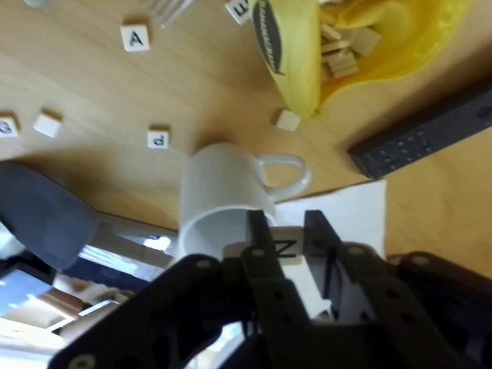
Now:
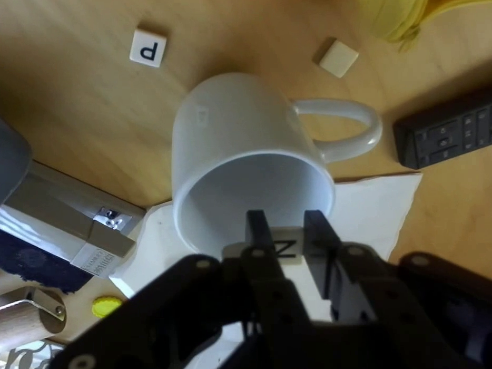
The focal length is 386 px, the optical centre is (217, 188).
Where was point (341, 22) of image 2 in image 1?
[283, 98]
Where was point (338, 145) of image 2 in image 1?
[281, 191]
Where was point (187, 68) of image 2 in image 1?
[186, 143]
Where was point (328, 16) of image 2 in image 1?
[272, 97]
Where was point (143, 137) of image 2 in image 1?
[168, 187]
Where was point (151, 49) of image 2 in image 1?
[160, 139]
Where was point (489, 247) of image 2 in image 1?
[473, 224]
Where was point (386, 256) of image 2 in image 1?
[380, 242]
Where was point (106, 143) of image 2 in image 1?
[145, 195]
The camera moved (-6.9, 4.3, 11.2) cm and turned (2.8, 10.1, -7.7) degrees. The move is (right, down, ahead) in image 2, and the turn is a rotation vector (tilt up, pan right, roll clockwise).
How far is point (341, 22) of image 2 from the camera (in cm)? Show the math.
Same point in image 1: (283, 98)
Lens distortion: small
Without the rotation = (283, 98) rotated by (-2.8, -10.1, 7.7) degrees = (224, 124)
Parallax in x = 224 - 341 = -117 px
Pixels from centre = 224 - 217 = 7 px
Depth = (focal length * move right - pixels from centre * move ahead) / parallax = (386 * (-6.9) - 7 * 11.2) / (-117) = (-2663.4 - 78.4) / (-117) = -2741.8 / (-117) = 23.4 cm
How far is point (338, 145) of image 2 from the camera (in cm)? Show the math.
Same point in image 1: (281, 191)
Lens distortion: small
Without the rotation = (281, 191) rotated by (-2.8, -10.1, 7.7) degrees = (210, 214)
Parallax in x = 210 - 338 = -128 px
Pixels from centre = 210 - 217 = -7 px
Depth = (focal length * move right - pixels from centre * move ahead) / parallax = (386 * (-6.9) - (-7) * 11.2) / (-128) = (-2663.4 - (-78.4)) / (-128) = -2585 / (-128) = 20.2 cm
